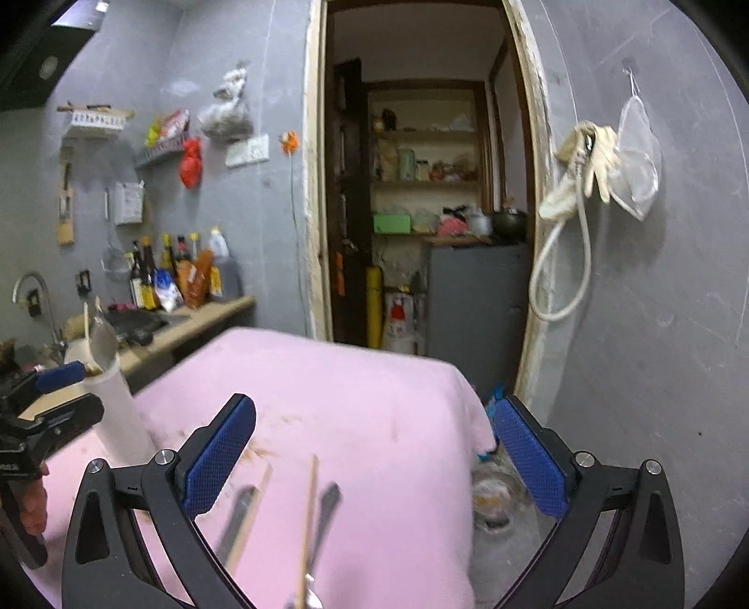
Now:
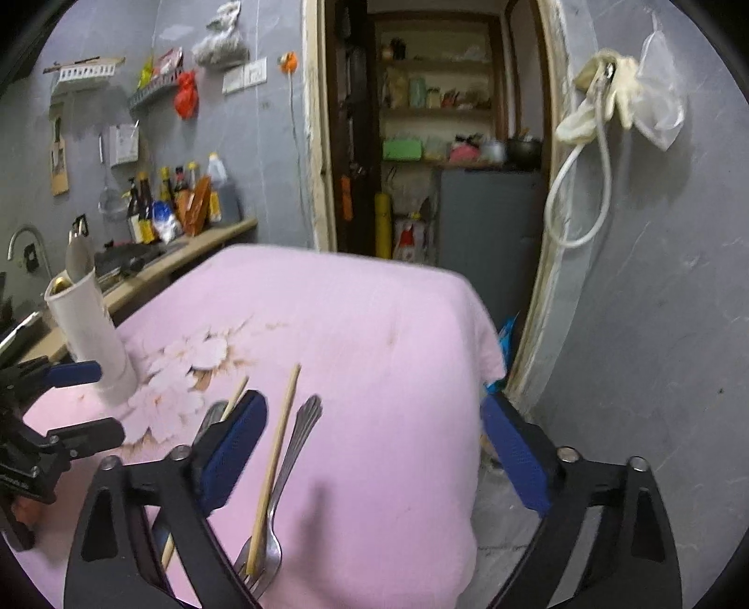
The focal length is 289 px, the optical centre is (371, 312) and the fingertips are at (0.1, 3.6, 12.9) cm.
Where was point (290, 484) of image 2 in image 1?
[323, 556]
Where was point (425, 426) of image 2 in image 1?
[429, 507]
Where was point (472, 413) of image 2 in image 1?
[467, 492]
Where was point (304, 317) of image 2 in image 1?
[316, 412]
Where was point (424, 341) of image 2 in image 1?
[424, 433]
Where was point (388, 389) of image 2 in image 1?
[395, 476]
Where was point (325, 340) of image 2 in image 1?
[336, 433]
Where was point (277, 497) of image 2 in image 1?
[313, 567]
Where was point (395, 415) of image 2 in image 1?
[403, 500]
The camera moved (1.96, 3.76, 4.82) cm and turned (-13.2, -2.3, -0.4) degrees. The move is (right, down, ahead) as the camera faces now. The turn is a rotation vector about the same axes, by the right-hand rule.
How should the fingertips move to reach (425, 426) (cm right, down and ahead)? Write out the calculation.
Match in image 1: (429, 507)
Lens distortion: too large to triangulate
Depth by eye ≈ 19.4 cm
Right of the camera ≈ 3.9 cm
Down from the camera ≈ 8.2 cm
From the fingertips = (right, down, depth) - fingertips = (3.9, 8.2, 19.4) - (0.1, 3.6, 12.9) = (3.8, 4.6, 6.5) cm
Is that point where the fingertips would close? no
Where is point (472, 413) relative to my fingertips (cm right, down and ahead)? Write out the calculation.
Match in image 1: (467, 492)
Lens distortion: too large to triangulate
Depth by eye ≈ 21.7 cm
Right of the camera ≈ 8.3 cm
Down from the camera ≈ 8.3 cm
From the fingertips = (right, down, depth) - fingertips = (8.3, 8.3, 21.7) - (0.1, 3.6, 12.9) = (8.2, 4.7, 8.8) cm
Is that point where the fingertips would close? no
